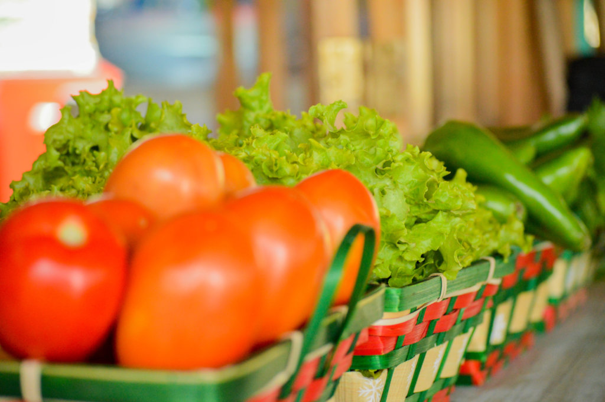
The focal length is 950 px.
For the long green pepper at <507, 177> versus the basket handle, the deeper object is the long green pepper.
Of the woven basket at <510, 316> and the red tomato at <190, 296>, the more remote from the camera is the woven basket.
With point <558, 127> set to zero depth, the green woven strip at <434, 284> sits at -463mm.
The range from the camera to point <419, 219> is 664mm.
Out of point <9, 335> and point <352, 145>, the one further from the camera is point <352, 145>.
